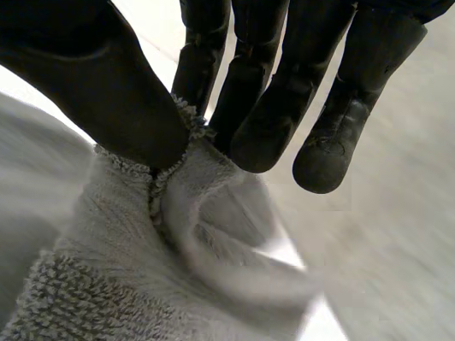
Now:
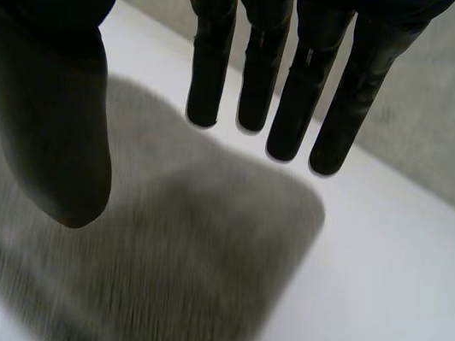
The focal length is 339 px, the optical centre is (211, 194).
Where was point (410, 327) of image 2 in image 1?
out of view
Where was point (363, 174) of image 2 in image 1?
[330, 316]
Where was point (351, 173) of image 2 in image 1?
[316, 309]
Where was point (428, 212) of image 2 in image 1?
out of view
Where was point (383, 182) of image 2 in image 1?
[348, 332]
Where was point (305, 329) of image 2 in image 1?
out of view
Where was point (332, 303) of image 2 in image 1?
out of view
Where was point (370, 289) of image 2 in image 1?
out of view
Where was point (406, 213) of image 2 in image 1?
out of view
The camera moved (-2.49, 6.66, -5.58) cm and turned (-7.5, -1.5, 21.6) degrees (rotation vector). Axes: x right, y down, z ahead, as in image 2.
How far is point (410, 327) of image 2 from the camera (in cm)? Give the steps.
Match in image 1: out of view, so can't triangulate
Depth by eye ≈ 32.5 cm
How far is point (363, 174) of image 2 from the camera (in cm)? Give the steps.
Match in image 1: (330, 316)
Lens distortion: small
Without the rotation = (330, 316) rotated by (7.5, 1.5, -21.6) degrees = (364, 218)
Parallax in y = 218 - 174 = 44 px
Pixels from centre = 218 - 194 = 24 px
Depth = (focal length * move down - pixels from centre * move ahead) / parallax = (339 * 6.66 - 24 * (-5.58)) / 44 = (2257.74 - (-133.92)) / 44 = 2391.66 / 44 = 54.4 cm
